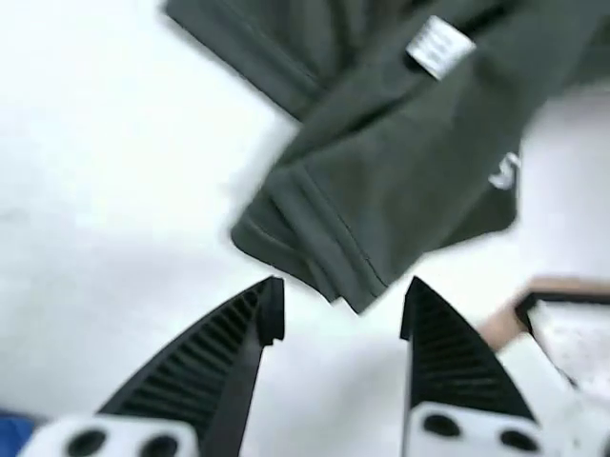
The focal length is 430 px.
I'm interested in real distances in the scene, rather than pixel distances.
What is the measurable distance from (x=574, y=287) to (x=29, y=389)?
12.34 inches

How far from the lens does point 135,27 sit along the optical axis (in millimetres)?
173

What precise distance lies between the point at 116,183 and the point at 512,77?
6.72 inches

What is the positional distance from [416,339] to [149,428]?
61mm

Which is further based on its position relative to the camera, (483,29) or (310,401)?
(310,401)

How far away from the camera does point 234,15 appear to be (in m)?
0.17

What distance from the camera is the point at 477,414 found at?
0.254ft

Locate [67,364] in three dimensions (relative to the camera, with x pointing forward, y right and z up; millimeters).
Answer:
(245, -135, -77)

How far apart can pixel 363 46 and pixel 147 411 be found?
0.15 meters

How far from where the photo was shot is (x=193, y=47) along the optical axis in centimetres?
17.7

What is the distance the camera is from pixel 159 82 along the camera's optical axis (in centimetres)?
18.2

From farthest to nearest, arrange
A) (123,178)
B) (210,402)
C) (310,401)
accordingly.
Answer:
(310,401)
(123,178)
(210,402)

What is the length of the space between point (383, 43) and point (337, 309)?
0.440 ft

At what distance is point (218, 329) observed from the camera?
10.7 cm

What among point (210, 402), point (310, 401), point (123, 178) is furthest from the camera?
point (310, 401)

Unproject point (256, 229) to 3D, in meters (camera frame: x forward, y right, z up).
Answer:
(0.203, -0.023, 0.000)

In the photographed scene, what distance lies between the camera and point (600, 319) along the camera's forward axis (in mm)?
225

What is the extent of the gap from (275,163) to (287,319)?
0.295 feet

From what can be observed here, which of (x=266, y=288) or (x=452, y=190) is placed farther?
(x=452, y=190)

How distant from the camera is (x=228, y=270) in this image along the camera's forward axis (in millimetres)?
222

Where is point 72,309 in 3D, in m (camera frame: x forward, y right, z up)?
(0.230, -0.123, -0.043)

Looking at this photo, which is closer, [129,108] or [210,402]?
[210,402]

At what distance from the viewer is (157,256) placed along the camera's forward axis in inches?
8.57
